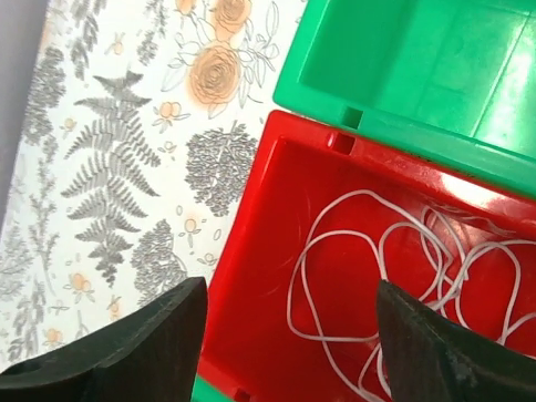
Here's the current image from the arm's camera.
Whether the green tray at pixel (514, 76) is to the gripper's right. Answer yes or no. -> Yes
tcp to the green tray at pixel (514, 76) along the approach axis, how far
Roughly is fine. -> In the gripper's forward direction, the gap from the tips to the green tray at pixel (514, 76) measures 0.11 m.
